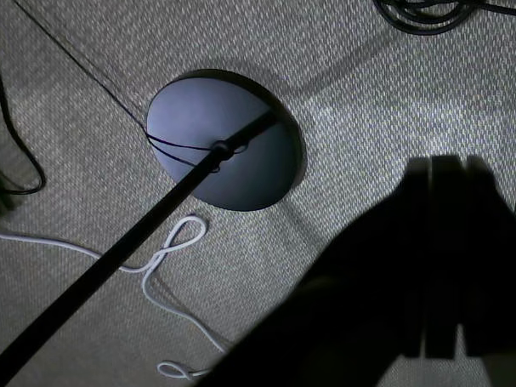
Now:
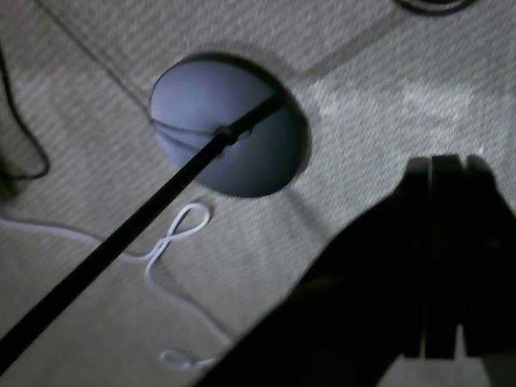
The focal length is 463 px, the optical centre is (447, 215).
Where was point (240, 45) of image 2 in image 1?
[236, 63]
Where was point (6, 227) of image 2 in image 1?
[2, 241]
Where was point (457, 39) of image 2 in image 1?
[449, 56]
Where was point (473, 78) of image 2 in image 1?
[466, 94]
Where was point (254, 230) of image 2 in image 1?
[250, 242]
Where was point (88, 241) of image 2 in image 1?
[85, 254]
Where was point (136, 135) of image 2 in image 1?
[132, 150]
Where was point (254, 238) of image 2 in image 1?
[250, 250]
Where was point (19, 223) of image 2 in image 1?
[15, 237]
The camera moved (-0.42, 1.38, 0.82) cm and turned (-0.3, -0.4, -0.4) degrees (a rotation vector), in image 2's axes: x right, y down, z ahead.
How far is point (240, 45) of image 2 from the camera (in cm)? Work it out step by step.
Same point in image 1: (236, 63)
Lens distortion: small
Without the rotation = (236, 63) rotated by (0.3, 0.4, 0.4) degrees = (241, 59)
Disparity in y = 59 - 45 = 14 px
Pixels from centre = 59 - 215 = -156 px
Depth = (focal length * move down - pixels from centre * move ahead) / disparity = (463 * 1.38 - (-156) * 0.82) / 14 = (638.94 - (-127.92)) / 14 = 766.86 / 14 = 54.8 cm
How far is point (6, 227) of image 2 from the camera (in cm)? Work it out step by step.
Same point in image 1: (2, 241)
Lens distortion: too large to triangulate
Depth ~ 77.0 cm
